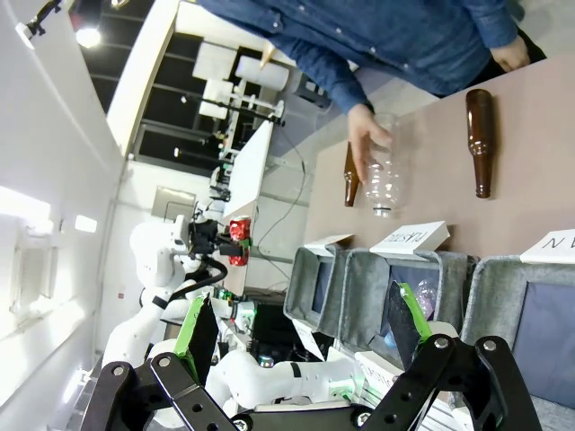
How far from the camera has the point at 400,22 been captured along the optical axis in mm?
461

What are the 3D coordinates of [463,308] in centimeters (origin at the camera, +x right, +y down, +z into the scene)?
(27.2, 12.6, 42.9)

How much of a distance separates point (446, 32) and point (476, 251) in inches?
15.13

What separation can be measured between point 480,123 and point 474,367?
18.67 inches

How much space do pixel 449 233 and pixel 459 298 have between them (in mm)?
132

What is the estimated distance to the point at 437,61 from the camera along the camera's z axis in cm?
52.7

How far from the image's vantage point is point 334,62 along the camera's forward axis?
627mm

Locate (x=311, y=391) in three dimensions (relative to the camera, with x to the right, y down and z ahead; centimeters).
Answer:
(8.0, 44.9, 79.9)

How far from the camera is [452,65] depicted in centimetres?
52.9

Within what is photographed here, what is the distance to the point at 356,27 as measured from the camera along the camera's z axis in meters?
0.499

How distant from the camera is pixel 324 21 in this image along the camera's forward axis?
0.506 metres

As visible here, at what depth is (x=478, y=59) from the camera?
50.6 cm

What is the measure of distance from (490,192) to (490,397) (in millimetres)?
454

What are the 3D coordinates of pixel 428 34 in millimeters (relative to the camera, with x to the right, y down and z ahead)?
(260, -338, 472)

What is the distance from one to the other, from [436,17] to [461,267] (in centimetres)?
41.7

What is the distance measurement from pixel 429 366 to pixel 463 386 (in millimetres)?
22

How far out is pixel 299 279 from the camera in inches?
37.24

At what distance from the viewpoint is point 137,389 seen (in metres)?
0.089
